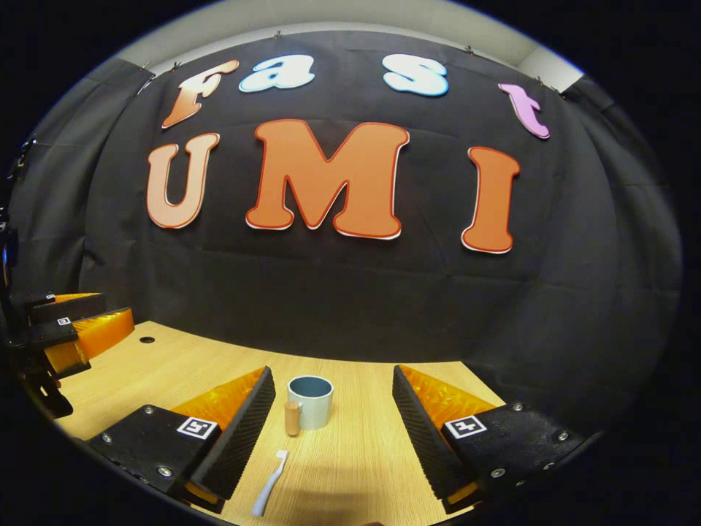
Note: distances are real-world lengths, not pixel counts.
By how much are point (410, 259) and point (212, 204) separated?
1.807 ft

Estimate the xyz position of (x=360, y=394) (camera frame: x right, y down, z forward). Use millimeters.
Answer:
(31, 370, 496)

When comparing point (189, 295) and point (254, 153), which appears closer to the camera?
point (254, 153)

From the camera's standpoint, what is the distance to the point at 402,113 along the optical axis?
0.485 m

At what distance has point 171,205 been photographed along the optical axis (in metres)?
0.520

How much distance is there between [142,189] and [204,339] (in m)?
0.623

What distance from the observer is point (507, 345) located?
61.8 cm

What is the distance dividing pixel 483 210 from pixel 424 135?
0.888 ft

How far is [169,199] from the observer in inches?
20.33

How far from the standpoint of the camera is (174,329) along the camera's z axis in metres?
0.642

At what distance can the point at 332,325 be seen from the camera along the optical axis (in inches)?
24.77

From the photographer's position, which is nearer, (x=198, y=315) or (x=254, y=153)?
(x=254, y=153)

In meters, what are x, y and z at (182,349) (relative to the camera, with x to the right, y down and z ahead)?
(-0.518, 0.305, 0.540)

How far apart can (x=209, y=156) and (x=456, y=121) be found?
2.276 feet

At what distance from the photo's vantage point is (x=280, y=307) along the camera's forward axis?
0.615 m

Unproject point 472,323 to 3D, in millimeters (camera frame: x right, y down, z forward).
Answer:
(380, 206, 632)

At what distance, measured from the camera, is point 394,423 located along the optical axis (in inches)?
15.18

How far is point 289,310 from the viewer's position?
2.024 feet

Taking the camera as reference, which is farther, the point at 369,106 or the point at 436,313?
the point at 436,313

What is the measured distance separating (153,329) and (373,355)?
79.7cm

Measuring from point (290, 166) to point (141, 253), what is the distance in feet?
2.026
